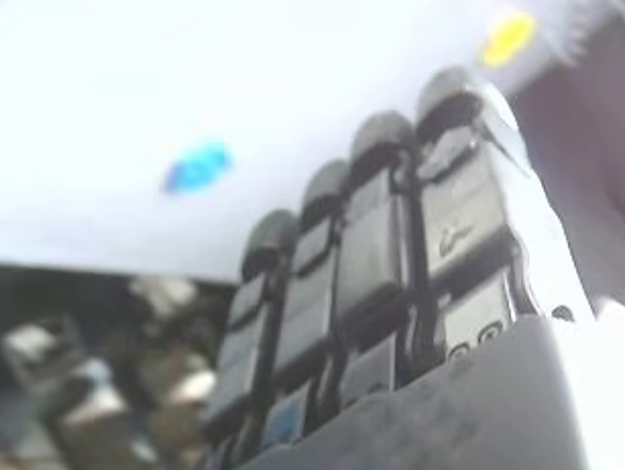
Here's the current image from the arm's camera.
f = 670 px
1. How far does the camera sit from the point at (528,13) in mm? Just the number.
720
2. Is the point at (31,194) less than 800 mm away from where the picture was taken?
Yep.
3. Distance of the point at (300,41) from the lens in mm? Just the number.
476
4. Give the range difference of the point at (192,255) relative to the point at (137,249). Give it in mm. Just the number.
101
5. I need the depth offset of the point at (275,119) relative to the point at (182,96), please. Give it in mm. Just the number.
116
6. What's the straight distance from the point at (300,41) over to the point at (275,119) in mm? Just the number.
86
